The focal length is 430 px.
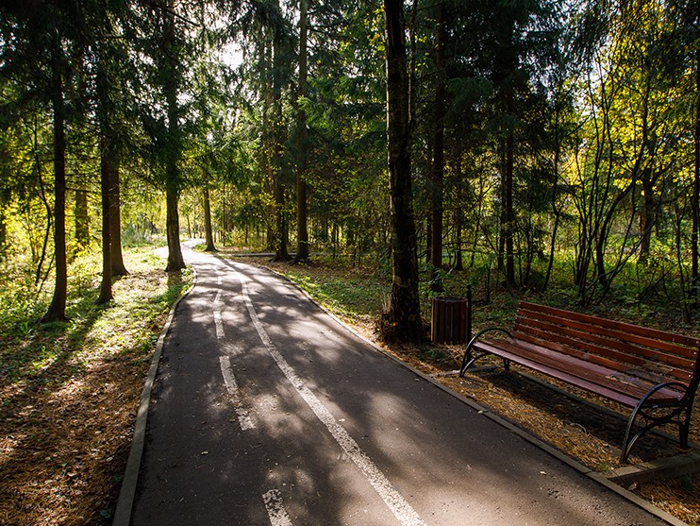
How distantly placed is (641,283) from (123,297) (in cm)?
1495

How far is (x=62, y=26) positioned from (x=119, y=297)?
9.77m

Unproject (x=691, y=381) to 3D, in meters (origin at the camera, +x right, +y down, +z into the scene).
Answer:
(3.25, 1.13, 3.93)

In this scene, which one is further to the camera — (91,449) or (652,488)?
(91,449)

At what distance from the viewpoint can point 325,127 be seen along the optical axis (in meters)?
13.4

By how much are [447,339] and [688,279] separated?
641 centimetres

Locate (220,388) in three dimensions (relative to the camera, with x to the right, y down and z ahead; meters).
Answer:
(-1.76, 1.71, 6.10)

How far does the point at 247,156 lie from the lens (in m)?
14.3

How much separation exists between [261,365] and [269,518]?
12.3 feet

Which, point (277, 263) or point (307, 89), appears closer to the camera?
point (307, 89)

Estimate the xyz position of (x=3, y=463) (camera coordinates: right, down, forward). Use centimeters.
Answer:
(-343, 198, 460)

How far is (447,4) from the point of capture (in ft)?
35.6

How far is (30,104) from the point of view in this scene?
978 cm

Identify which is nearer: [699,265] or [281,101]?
[699,265]

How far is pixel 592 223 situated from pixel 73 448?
1295cm

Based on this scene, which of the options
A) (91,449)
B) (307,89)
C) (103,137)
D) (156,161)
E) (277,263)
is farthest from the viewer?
(277,263)

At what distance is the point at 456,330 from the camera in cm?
796

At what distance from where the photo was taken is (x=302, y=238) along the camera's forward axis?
22.2 metres

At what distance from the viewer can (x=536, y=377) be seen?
6.29 metres

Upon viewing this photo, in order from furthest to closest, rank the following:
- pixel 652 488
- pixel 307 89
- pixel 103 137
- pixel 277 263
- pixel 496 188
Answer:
1. pixel 277 263
2. pixel 307 89
3. pixel 496 188
4. pixel 103 137
5. pixel 652 488

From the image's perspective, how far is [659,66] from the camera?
6417 mm

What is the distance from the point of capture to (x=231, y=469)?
4.07 m

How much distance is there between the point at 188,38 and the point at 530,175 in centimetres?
893
